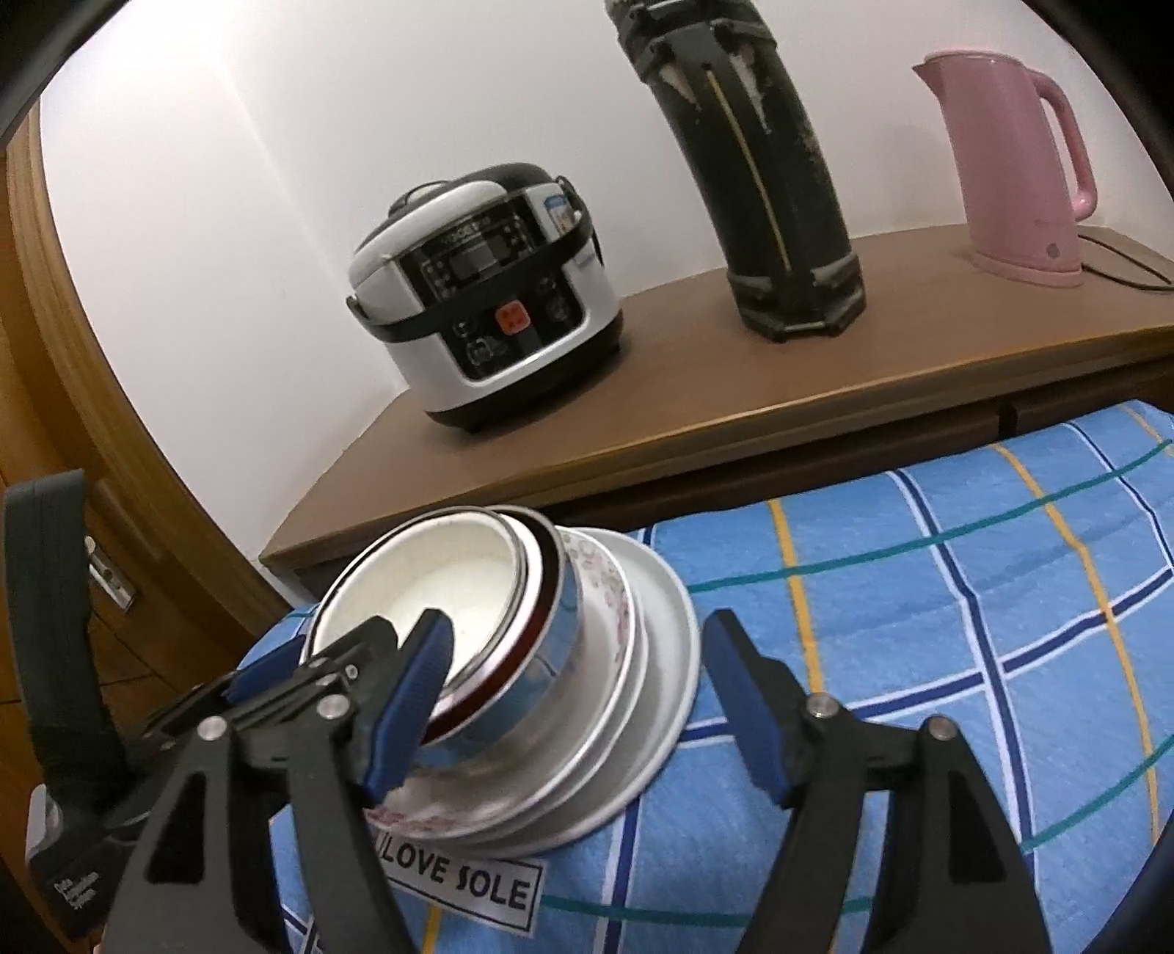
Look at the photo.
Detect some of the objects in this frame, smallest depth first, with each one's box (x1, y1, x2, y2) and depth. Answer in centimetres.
- white plate: [459, 595, 649, 857], 13.7 cm
- white plate: [368, 531, 635, 842], 14.0 cm
- white plate: [474, 530, 701, 858], 17.5 cm
- white bowl: [307, 509, 528, 693], 19.0 cm
- rice cooker: [347, 164, 623, 430], 29.1 cm

